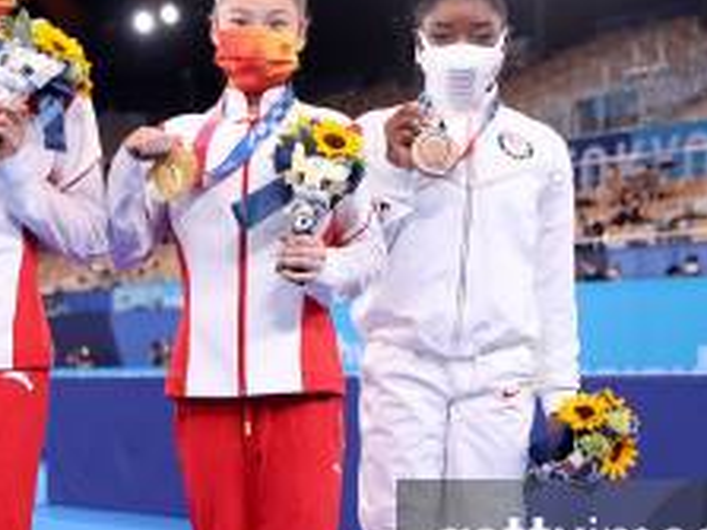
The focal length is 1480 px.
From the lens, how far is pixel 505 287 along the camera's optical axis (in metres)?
3.42

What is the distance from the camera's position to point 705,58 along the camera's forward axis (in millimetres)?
26798

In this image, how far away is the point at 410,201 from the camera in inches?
135

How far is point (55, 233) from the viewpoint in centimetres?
311

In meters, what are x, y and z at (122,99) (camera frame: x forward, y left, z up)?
(38.06, 5.95, 4.23)

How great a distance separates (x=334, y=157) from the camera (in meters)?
3.11

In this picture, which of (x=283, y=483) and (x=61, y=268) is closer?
(x=283, y=483)

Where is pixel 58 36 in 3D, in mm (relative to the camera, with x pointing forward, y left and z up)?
(3142, 626, 484)

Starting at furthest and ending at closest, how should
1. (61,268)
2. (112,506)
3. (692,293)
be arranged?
(61,268) > (692,293) > (112,506)

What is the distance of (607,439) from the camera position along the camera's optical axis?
3.38m

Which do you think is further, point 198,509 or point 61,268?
point 61,268

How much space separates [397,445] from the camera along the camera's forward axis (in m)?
3.35

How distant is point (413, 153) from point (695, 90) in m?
23.6

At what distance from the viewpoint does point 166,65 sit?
120 ft

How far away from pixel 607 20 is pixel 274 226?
28.3 metres

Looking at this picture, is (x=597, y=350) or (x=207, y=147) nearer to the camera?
(x=207, y=147)

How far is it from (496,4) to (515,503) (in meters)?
1.14

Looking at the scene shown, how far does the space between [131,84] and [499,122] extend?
3478cm

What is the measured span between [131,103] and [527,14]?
11.6 metres

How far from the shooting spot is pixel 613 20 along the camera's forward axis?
30.6 m

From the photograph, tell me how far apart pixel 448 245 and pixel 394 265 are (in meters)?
0.13

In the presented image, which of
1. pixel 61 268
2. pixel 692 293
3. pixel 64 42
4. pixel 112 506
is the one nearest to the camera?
pixel 64 42

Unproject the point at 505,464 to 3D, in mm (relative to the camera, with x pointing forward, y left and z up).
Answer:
(3381, -342, -453)
